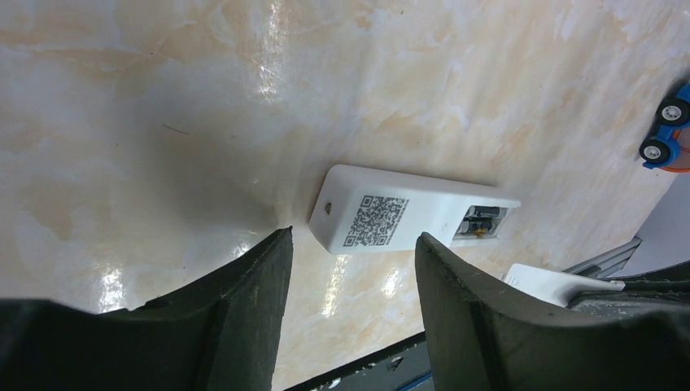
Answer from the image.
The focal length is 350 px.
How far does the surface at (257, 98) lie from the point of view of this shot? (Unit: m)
About 0.120 m.
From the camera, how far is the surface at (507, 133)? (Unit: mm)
About 220 mm from the camera.
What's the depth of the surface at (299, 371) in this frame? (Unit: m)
It's roughly 0.221 m from the lens.
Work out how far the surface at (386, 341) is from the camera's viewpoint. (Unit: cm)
Estimated at 27.0 cm.
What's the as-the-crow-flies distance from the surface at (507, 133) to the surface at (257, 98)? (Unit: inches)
About 6.5 in.
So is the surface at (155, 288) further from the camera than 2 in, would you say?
yes
